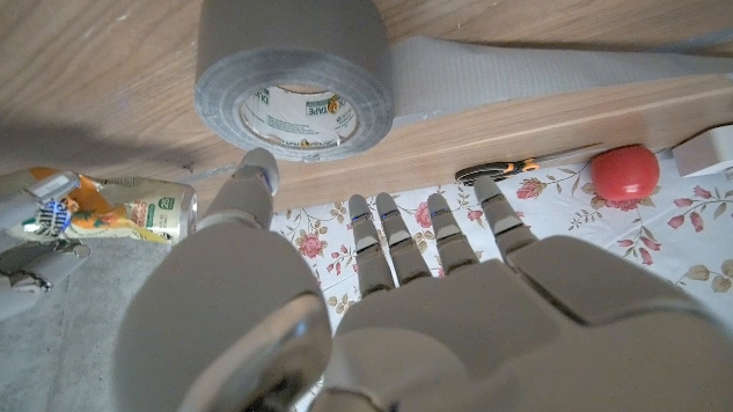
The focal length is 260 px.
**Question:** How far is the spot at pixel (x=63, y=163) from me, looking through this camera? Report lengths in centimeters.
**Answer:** approximately 38.0cm

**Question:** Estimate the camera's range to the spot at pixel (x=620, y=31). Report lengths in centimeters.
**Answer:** approximately 19.4cm

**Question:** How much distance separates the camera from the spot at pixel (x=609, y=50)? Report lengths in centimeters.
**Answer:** approximately 21.0cm

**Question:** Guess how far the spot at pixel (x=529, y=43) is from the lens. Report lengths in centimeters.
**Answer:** approximately 20.0cm

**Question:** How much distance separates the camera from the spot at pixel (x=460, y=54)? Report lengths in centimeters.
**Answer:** approximately 19.8cm

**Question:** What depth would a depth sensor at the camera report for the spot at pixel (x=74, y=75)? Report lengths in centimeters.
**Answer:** approximately 21.7cm

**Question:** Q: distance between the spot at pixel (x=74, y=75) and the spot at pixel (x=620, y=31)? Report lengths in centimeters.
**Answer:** approximately 42.8cm

